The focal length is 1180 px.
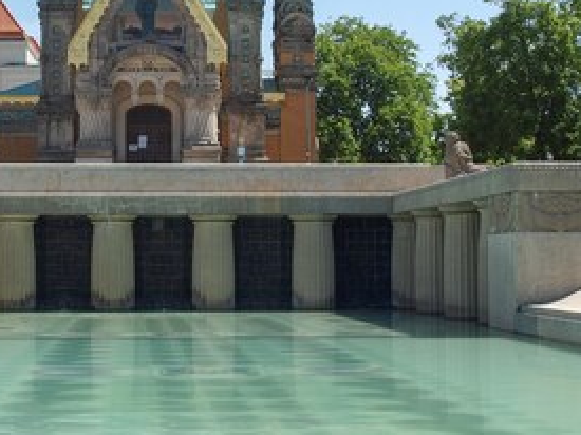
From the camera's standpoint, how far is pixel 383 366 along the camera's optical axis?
16.3m

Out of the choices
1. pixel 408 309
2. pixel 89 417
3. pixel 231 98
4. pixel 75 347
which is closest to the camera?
pixel 89 417

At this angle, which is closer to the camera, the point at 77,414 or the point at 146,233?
the point at 77,414

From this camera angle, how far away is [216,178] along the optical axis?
3000 cm

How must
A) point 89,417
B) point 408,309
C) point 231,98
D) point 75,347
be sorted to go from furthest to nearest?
point 231,98 > point 408,309 > point 75,347 > point 89,417

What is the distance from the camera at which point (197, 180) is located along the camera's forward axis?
98.9ft

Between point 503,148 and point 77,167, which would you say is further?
point 503,148

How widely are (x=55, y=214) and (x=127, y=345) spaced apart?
928 centimetres

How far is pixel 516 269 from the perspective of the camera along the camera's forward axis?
20.3 m

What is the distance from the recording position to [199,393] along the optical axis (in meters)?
13.4

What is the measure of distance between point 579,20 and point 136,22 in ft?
56.8

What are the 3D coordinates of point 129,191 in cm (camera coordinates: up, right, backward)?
(67, -407, -2989)

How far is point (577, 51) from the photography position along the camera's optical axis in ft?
171

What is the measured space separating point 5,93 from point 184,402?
1625 inches

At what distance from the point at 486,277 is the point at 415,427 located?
11.4 meters

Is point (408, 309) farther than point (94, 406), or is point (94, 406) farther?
point (408, 309)

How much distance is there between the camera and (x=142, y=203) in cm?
2803

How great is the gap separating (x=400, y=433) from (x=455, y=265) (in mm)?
13853

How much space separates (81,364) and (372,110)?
65.1m

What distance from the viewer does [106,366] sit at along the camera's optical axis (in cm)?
1614

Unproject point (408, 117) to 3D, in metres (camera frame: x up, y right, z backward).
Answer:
(6.68, 7.80, -79.69)

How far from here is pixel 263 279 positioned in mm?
31083

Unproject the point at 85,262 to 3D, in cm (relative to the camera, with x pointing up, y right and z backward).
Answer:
(-121, -539, -3095)
